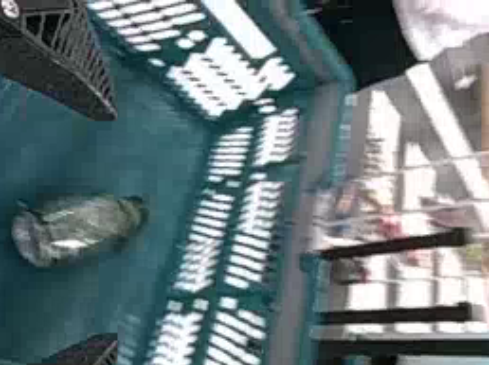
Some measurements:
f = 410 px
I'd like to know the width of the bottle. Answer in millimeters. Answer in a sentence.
Side to side, the width of the bottle is about 59 mm.
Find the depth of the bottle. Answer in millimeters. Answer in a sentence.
The bottle is at a depth of 407 mm.
